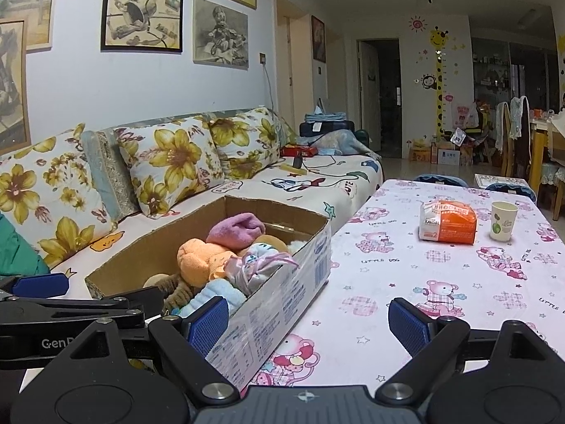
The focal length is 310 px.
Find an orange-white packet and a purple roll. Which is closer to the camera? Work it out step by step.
Orange-white packet: pixel (447, 220), depth ≈ 54.3 cm
Purple roll: pixel (237, 229), depth ≈ 37.3 cm
Compare the depths: 37.3 < 54.3
Closer: purple roll
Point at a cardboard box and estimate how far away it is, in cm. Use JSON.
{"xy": [301, 264], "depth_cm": 34.6}
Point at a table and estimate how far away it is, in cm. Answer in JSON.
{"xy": [449, 280], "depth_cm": 43.4}
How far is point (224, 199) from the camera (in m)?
0.486
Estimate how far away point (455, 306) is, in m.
0.372
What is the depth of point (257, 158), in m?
1.474
